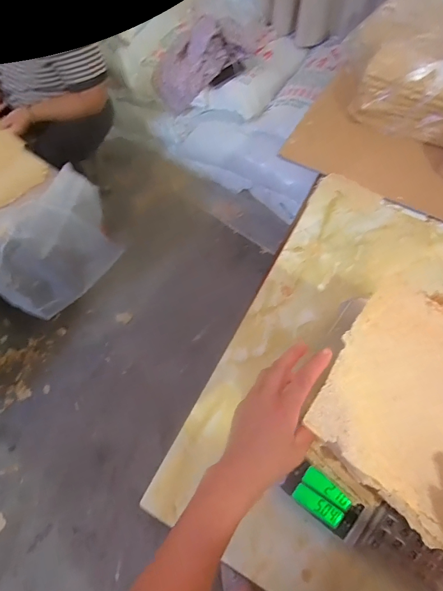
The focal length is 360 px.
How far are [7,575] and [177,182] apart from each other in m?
1.552

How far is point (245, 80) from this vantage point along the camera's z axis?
150.3cm

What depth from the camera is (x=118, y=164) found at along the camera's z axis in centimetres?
178.7

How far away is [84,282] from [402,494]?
1.135 meters

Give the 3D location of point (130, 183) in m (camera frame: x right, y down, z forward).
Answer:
(-0.460, -0.568, 1.842)

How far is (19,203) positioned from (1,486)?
91.3 centimetres

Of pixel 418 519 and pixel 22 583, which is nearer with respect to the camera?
pixel 418 519

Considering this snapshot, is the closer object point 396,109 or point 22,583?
point 396,109

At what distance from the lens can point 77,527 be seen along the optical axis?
3.702 ft

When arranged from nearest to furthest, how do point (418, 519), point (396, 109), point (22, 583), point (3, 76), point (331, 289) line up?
1. point (418, 519)
2. point (331, 289)
3. point (396, 109)
4. point (22, 583)
5. point (3, 76)

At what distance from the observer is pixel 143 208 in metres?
1.674

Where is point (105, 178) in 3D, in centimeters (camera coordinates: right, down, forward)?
(-57.4, -58.0, 179.9)

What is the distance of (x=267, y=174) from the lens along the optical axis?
166.5 centimetres

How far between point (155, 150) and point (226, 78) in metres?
0.465

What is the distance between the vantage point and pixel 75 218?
110.5 centimetres

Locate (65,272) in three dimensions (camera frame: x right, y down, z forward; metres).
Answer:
(-0.508, -0.074, 1.184)

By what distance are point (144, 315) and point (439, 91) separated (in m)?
1.242

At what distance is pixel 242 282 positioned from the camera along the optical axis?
1655 millimetres

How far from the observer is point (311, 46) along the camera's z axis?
1770mm

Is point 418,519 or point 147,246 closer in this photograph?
point 418,519

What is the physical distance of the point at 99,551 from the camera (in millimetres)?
1102

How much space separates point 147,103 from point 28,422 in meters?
1.380

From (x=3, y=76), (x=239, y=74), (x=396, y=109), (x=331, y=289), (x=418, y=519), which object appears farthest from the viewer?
(x=239, y=74)
